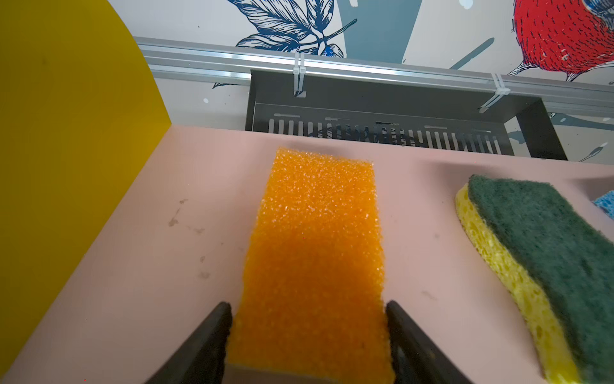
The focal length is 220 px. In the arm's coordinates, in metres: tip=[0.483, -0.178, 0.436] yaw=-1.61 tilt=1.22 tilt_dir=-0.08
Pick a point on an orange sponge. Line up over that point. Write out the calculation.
Orange sponge: at (315, 232)
Spot straight below the gripper: (304, 312)
Offset right in the picture ≈ 0.005 m
Offset up in the picture ≈ 0.033 m
Picture right, in the arm's axes = (cos(yaw), sin(yaw)) = (cos(-1.61), sin(-1.61)) = (-0.039, -0.999)
Picture up, in the arm's axes = (-sin(yaw), cos(yaw)) = (0.999, -0.039)
Move = offset right × picture right + offset up × picture up = 0.005 × (-0.039, -0.999) + 0.033 × (0.999, -0.039) = (0.033, -0.006) m
Target = tip + move = (0.483, -0.178) + (0.033, -0.006) = (0.516, -0.184) m
Distance to move = √(0.033² + (-0.006)²) = 0.034 m
Lined up to begin with (within 0.02 m)? 0.034 ≥ 0.02, so no
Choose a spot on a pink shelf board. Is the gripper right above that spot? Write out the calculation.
Pink shelf board: at (159, 253)
Spot straight below the gripper: (304, 312)
Offset right in the picture ≈ -0.079 m
Offset up in the picture ≈ 0.030 m
Picture right, in the arm's axes = (cos(yaw), sin(yaw)) = (cos(-1.61), sin(-1.61)) = (-0.039, -0.999)
Picture up, in the arm's axes = (-sin(yaw), cos(yaw)) = (0.999, -0.039)
Move = offset right × picture right + offset up × picture up = -0.079 × (-0.039, -0.999) + 0.030 × (0.999, -0.039) = (0.033, 0.078) m
Target = tip + move = (0.483, -0.178) + (0.033, 0.078) = (0.516, -0.100) m
Distance to move = √(0.033² + 0.078²) = 0.085 m
Lined up (within 0.02 m)? 0.085 ≥ 0.02, so no
